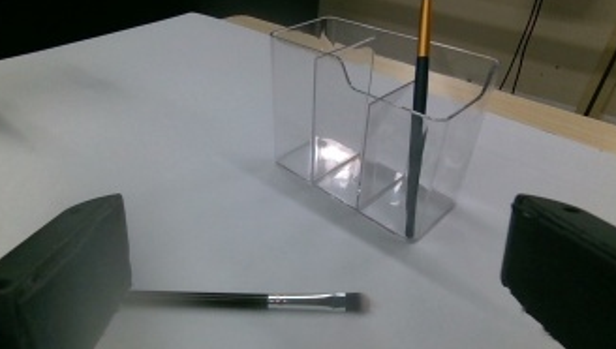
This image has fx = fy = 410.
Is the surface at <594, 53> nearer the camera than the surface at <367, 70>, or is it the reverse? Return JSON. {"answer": "surface at <367, 70>"}
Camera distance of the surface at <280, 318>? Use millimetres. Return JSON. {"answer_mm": 207}
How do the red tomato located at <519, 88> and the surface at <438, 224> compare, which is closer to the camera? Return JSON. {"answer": null}
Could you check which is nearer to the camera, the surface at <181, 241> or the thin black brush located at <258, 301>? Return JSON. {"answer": "thin black brush located at <258, 301>"}
